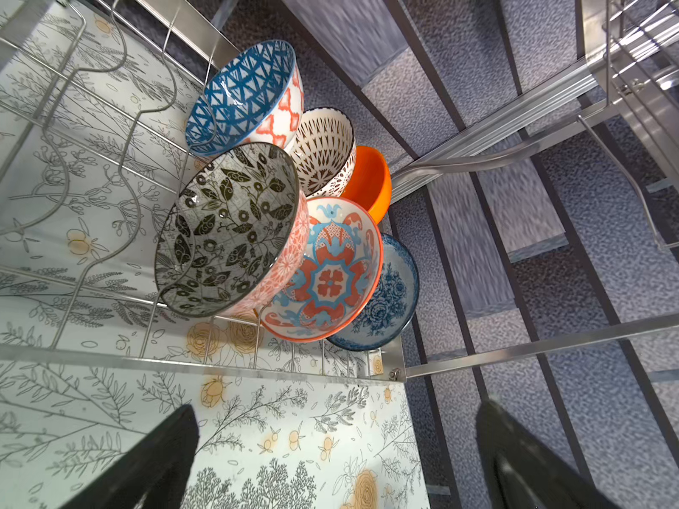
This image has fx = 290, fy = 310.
**vertical gripper-frame offset to the orange bowl at column 368, row 185 (centimetres)?**
0.4 centimetres up.

**how far up or down should you move the gripper, in its own frame, to line up on the black-and-white bowl at column 227, row 230 (centimetres)?**
0.6 centimetres up.

**Tell me whether the jaws would still fall short of the black-and-white bowl at column 227, row 230 once pushed 6 centimetres along their axis.**
Yep.

